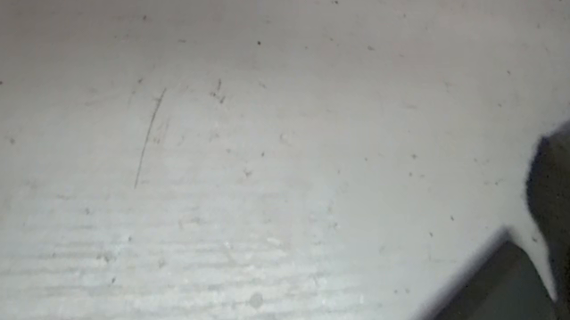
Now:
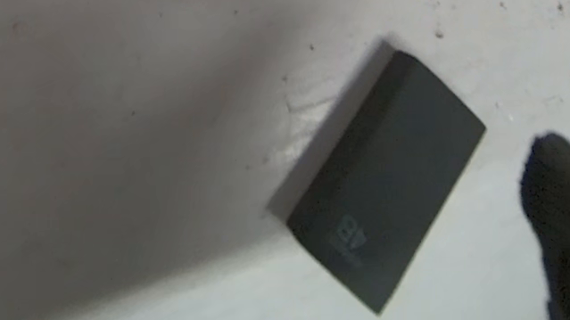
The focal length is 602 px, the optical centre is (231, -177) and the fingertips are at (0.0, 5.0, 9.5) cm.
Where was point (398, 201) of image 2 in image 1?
out of view
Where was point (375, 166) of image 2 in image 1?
out of view
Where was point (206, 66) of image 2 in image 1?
[385, 207]
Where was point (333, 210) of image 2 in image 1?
out of view
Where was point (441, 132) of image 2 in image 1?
[533, 312]
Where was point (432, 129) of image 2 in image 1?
[526, 306]
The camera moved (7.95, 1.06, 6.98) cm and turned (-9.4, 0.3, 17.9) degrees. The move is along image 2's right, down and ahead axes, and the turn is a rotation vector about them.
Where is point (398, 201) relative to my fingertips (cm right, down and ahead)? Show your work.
In image 1: out of view, so can't triangulate
Depth ≈ 13.0 cm
Right of the camera ≈ 3.6 cm
Down from the camera ≈ 7.7 cm
Offset = (right, down, depth) − fingertips = (3.6, 7.7, 13.0) − (0.0, 5.0, 9.5) = (3.6, 2.7, 3.5) cm
Between the fingers? no
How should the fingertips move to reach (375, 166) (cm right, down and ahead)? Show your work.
In image 1: out of view, so can't triangulate
Depth ≈ 12.9 cm
Right of the camera ≈ 3.1 cm
Down from the camera ≈ 6.9 cm
Offset = (right, down, depth) − fingertips = (3.1, 6.9, 12.9) − (0.0, 5.0, 9.5) = (3.1, 1.9, 3.4) cm
Between the fingers? no
